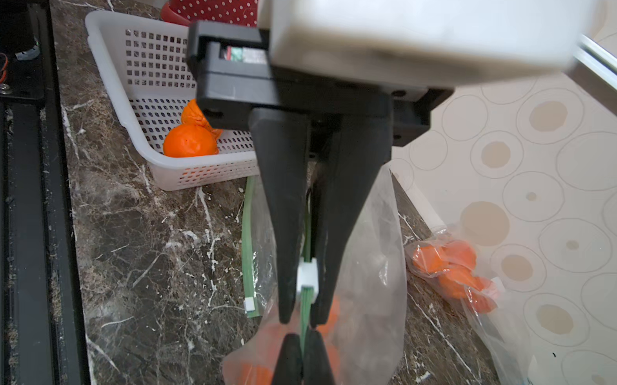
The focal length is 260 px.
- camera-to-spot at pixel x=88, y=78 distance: 411 mm
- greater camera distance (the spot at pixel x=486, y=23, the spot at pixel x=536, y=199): the spot at pixel x=536, y=199
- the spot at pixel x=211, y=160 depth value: 312 mm
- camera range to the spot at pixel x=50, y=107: 353 mm
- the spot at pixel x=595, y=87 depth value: 503 mm
